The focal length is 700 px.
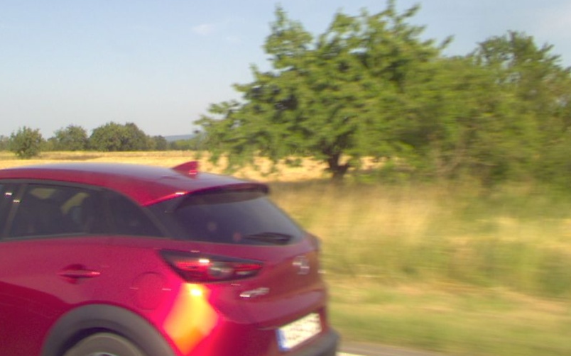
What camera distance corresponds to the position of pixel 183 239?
3.38 m

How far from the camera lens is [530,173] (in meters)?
17.6

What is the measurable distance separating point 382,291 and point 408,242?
46.6 inches

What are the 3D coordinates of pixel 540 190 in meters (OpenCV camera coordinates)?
(5.72, 0.26, 16.84)

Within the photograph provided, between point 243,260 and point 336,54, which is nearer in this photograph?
point 243,260

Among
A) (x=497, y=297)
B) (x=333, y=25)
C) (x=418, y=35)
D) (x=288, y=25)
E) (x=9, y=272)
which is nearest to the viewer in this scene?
(x=9, y=272)

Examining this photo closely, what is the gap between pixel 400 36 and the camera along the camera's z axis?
1827 centimetres

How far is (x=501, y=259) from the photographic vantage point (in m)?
9.26

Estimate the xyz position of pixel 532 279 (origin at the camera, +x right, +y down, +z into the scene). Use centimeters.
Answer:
(296, 118, 905)

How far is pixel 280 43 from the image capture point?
62.8 ft

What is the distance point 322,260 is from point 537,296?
627 centimetres

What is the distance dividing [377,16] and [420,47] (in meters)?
1.31

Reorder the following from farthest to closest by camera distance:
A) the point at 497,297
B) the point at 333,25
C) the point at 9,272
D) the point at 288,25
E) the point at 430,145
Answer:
the point at 288,25 > the point at 333,25 > the point at 430,145 > the point at 497,297 > the point at 9,272

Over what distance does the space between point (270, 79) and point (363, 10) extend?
10.1 ft

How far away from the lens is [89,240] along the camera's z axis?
3849mm

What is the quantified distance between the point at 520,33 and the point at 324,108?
68.3 ft

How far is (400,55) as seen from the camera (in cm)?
1798

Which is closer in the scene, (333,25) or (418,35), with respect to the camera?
(333,25)

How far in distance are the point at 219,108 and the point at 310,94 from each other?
318 centimetres

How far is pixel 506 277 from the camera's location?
9.14 meters

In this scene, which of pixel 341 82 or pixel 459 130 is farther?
pixel 341 82

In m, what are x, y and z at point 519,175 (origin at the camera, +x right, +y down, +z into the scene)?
(5.36, -0.07, 17.17)

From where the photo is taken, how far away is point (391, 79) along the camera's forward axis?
19.3 meters
